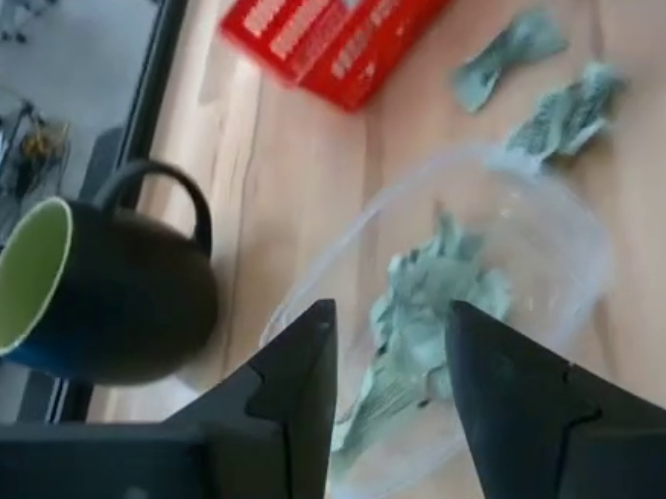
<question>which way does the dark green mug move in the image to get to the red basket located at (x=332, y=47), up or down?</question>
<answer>Up</answer>
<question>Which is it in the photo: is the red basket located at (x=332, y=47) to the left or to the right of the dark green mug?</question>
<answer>Right</answer>
